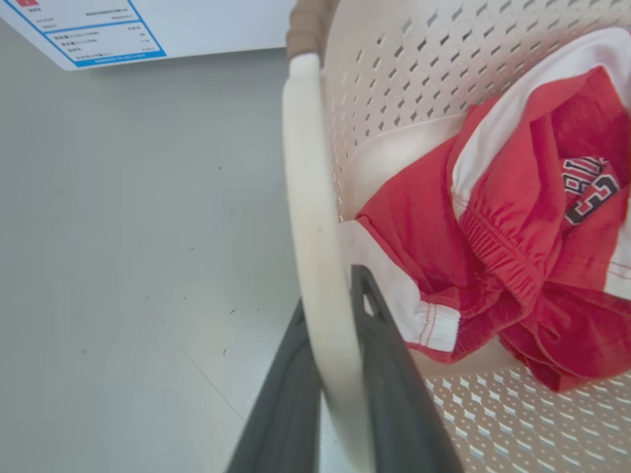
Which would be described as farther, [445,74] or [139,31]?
[139,31]

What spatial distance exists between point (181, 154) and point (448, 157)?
7.01 inches

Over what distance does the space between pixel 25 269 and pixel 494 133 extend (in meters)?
0.308

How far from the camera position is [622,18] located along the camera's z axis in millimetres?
135

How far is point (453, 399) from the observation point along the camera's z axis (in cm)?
17.9

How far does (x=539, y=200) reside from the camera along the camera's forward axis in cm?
14.2

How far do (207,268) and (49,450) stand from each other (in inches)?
6.55

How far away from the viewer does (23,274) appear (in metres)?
0.231

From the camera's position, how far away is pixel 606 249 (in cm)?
14.4

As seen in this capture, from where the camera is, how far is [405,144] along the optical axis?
0.644 ft

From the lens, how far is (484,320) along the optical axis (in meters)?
0.173

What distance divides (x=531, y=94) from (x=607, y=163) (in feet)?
0.210

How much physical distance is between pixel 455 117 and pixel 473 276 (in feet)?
0.325

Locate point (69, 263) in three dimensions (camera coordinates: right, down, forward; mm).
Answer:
(-168, 19, 231)

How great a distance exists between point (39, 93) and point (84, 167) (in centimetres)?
6.4

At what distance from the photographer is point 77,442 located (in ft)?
0.754

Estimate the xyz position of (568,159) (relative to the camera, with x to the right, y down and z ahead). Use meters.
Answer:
(0.140, -0.043, 0.163)

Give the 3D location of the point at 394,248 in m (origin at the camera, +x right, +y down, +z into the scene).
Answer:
(0.043, 0.007, 0.174)

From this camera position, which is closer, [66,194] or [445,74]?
[445,74]

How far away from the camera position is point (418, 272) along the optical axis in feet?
0.582

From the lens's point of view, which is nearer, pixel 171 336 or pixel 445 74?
pixel 445 74
